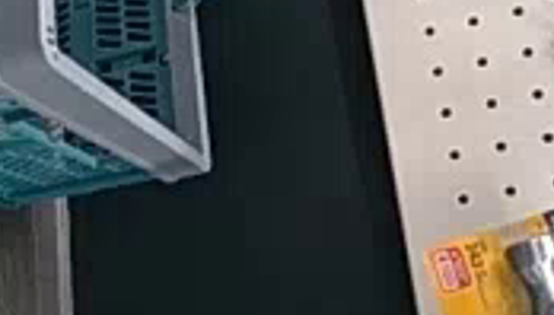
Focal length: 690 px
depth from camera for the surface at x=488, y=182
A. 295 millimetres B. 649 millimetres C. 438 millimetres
C.
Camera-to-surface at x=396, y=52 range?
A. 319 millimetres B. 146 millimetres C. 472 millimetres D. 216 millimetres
C.
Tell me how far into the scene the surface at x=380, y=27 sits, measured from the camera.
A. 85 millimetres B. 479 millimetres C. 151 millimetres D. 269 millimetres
B.
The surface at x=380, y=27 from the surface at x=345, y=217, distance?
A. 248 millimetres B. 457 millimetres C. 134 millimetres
C.
